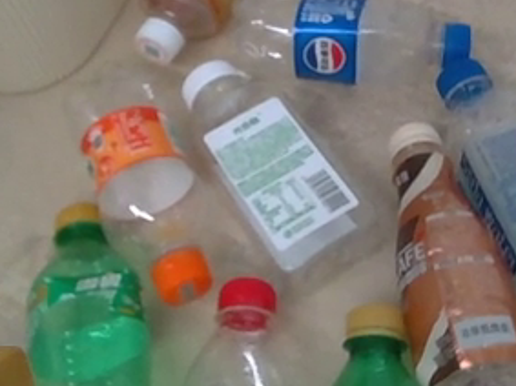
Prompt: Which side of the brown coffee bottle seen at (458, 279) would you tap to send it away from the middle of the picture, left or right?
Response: left

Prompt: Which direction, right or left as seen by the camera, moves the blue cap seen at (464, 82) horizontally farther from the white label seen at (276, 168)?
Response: right

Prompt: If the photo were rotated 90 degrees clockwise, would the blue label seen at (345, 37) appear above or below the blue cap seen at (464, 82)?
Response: above

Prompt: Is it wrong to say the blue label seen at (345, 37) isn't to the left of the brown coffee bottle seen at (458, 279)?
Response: yes

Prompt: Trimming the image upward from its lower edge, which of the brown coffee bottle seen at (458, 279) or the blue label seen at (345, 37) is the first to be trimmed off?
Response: the brown coffee bottle

